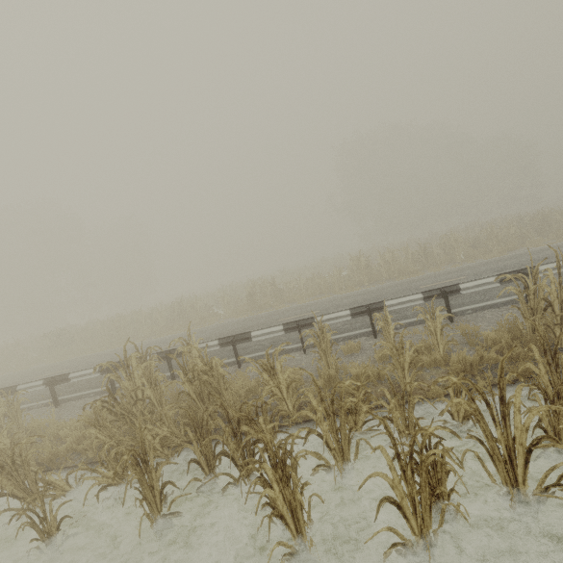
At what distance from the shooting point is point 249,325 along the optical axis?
532 inches

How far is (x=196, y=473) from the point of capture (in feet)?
18.4

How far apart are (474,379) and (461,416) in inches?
50.5

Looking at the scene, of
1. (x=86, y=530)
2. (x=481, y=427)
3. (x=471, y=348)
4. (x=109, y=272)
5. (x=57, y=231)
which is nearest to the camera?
(x=481, y=427)

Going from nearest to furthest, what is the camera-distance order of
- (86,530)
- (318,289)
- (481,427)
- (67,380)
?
(481,427) → (86,530) → (67,380) → (318,289)

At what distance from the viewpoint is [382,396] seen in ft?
19.2

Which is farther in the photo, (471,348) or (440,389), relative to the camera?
(471,348)

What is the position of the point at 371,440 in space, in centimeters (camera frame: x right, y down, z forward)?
(152, 271, 536)

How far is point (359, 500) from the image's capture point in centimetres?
452

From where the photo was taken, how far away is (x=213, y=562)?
13.4 feet

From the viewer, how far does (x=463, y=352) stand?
19.2ft

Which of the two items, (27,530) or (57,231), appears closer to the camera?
(27,530)

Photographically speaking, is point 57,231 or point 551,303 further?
point 57,231

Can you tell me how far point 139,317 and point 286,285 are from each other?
10144 millimetres

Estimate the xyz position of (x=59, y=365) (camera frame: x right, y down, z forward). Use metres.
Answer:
(-11.78, 4.43, 16.00)

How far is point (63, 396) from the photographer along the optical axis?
10.2 metres

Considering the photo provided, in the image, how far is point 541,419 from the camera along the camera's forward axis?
13.2ft
